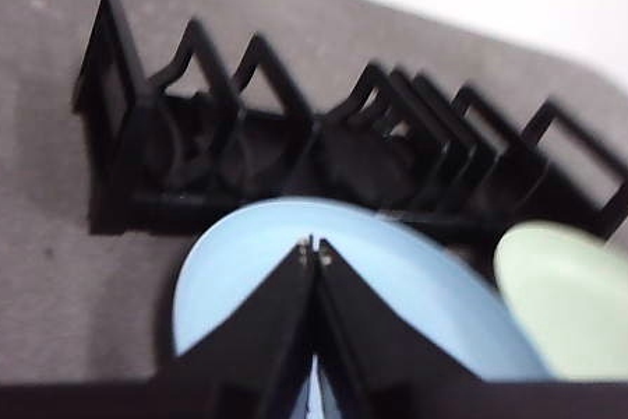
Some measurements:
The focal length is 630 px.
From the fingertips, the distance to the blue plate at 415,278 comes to 25.4 cm.
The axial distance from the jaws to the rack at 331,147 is 29.2 cm.
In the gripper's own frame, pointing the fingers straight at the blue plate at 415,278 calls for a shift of 6.0 cm to the right and 13.9 cm down.
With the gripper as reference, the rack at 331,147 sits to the right.
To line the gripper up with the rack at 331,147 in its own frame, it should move 1.2 cm to the right and 9.2 cm down.
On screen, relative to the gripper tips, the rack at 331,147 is higher.
